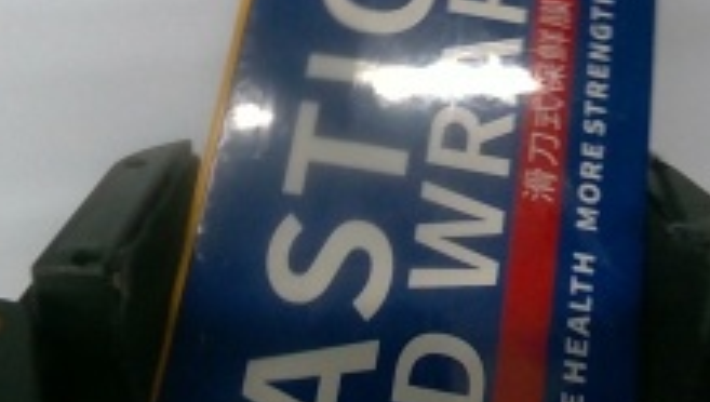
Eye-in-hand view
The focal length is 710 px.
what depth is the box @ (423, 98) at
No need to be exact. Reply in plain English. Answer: The box @ (423, 98) sits about 9 centimeters away.
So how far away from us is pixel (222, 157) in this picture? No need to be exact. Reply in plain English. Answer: Maybe 8 centimeters.
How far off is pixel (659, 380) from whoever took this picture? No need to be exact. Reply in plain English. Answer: Close to 8 centimeters.
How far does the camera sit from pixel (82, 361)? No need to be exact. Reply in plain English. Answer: Around 7 centimeters.
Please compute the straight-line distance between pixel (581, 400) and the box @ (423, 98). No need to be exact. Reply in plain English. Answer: Close to 4 centimeters.
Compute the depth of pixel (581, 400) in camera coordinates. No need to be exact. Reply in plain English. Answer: I'd say 8 centimeters.
